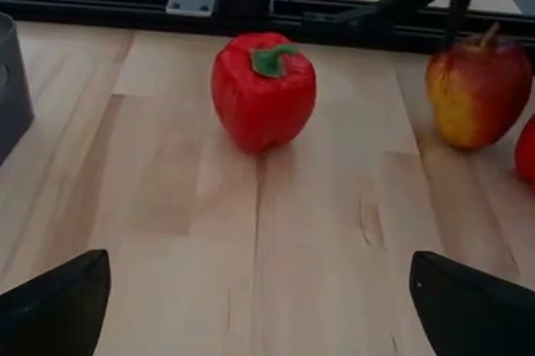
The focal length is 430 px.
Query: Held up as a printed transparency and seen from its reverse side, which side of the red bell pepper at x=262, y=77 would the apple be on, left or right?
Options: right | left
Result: left
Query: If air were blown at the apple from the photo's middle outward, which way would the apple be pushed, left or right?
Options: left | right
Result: right
